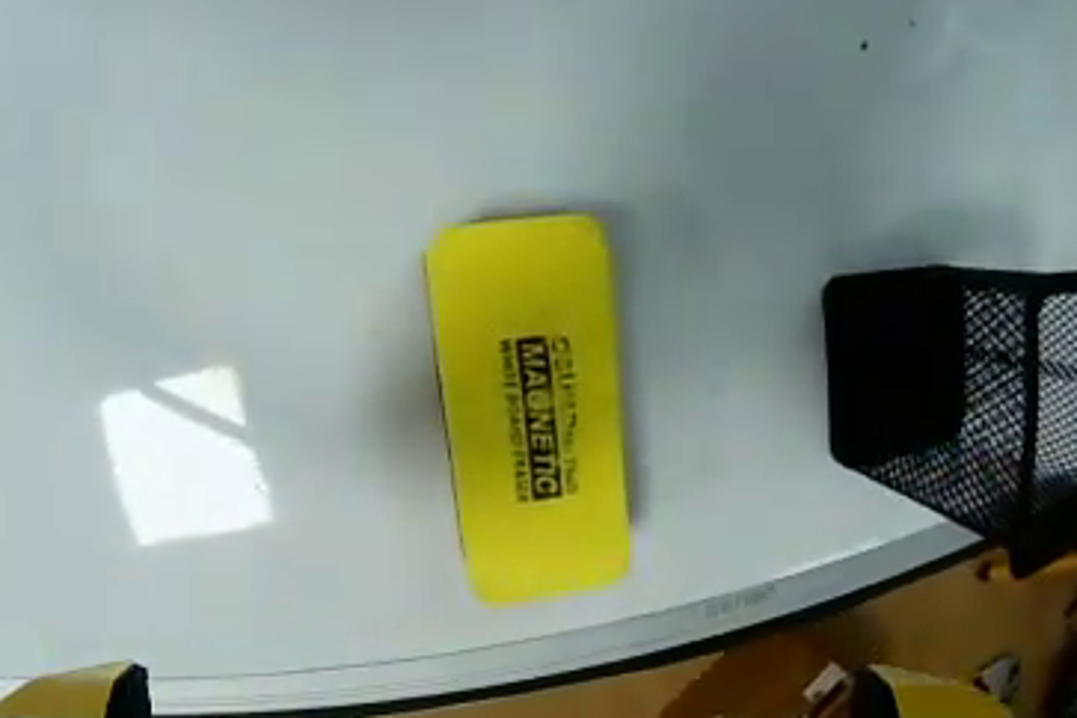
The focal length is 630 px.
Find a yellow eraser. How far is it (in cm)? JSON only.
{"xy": [523, 304], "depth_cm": 16.1}
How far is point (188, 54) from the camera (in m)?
0.161
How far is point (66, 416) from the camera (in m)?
0.179
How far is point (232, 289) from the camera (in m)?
0.178
